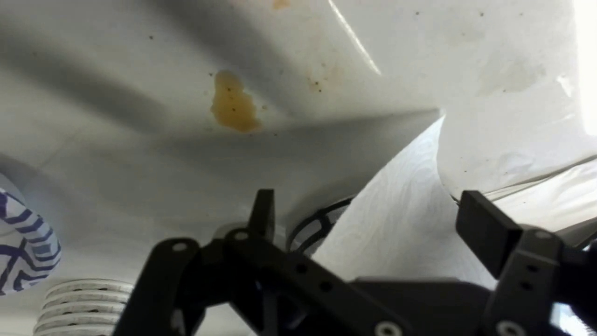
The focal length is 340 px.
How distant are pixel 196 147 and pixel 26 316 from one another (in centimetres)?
30.8

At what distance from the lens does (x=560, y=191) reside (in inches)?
11.35

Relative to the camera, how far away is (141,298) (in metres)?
0.085

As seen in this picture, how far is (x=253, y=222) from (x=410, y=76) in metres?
0.113

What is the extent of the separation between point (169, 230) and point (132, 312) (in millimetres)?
188

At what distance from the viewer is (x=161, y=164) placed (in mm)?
203

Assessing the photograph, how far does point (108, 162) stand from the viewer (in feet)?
0.641

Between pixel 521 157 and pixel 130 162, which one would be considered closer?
pixel 130 162

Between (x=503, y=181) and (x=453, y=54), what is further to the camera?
(x=503, y=181)

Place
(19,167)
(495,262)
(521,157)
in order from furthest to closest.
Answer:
(521,157) > (19,167) > (495,262)

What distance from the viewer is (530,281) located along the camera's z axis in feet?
0.283

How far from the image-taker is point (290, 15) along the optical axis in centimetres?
14.4

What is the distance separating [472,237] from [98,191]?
211 mm

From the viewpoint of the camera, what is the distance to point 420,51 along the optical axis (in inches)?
6.55

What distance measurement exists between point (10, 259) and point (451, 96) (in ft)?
0.943

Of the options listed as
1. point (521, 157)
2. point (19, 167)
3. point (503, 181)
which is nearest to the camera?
point (19, 167)

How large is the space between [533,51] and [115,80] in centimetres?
20.6

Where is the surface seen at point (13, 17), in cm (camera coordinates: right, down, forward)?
(-10.8, -5.7, 12.9)

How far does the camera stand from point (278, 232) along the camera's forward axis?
285 mm

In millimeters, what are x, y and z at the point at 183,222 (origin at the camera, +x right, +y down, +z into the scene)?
(-87, 39, 254)

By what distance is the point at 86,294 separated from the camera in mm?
294

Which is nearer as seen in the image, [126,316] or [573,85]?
[126,316]

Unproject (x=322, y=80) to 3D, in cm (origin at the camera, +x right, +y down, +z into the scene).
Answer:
(1.0, -4.5, 17.2)
